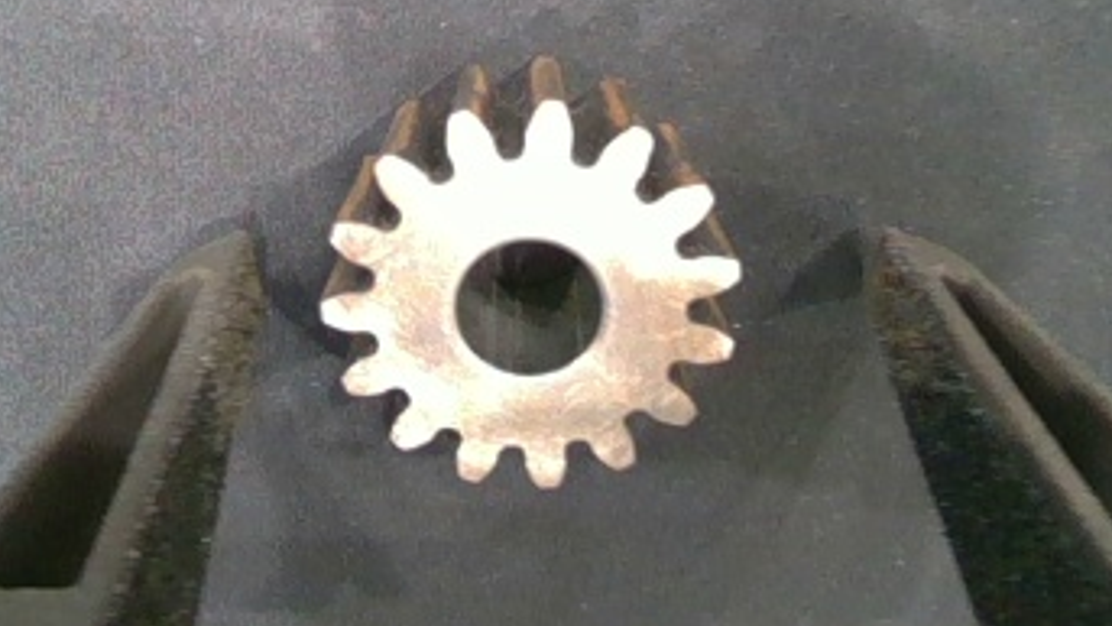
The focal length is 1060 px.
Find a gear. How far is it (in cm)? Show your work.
Position in the image: (455, 199)
Edge pixels: (357, 185), (688, 362)
Apparent span = √((688 - 357)² + (362 - 185)²) = 375 px
Physical span ≈ 3.7 cm
Distance = focal length · physical span / apparent span = 1060 · 3.7 / 375 = 10.5 cm
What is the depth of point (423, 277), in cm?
10.1
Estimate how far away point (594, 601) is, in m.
0.150
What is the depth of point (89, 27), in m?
0.120
